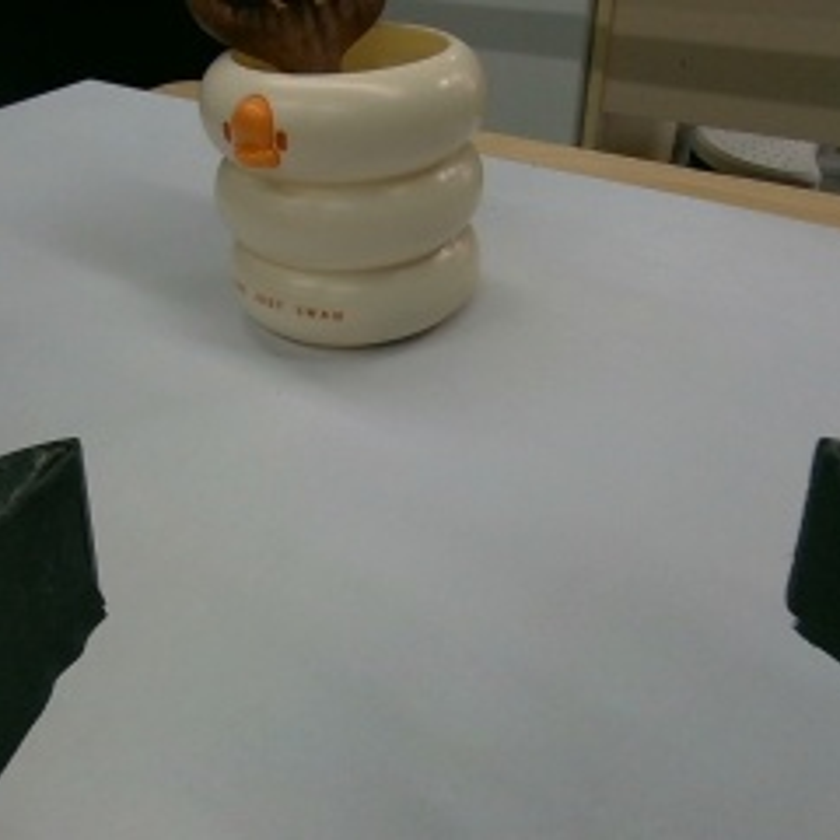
Operator: I need the width of the cream cup.
a. 3.8 inches
b. 2.2 inches
Robot: a.
Operator: How far would I have to move to get from the counter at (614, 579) to the cream cup at (348, 183) in a straight line?
a. 11.3 inches
b. 5.9 inches
Robot: b.
